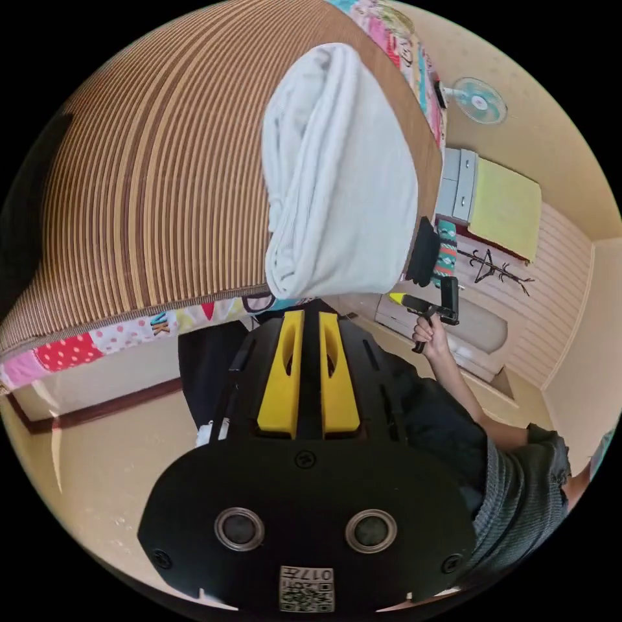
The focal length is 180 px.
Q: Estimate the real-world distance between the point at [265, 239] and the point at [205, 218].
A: Approximately 5 inches
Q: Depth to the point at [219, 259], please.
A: Approximately 12 inches
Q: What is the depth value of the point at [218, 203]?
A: Approximately 10 inches
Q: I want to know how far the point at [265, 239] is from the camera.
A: Approximately 14 inches
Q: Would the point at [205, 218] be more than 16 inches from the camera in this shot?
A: No
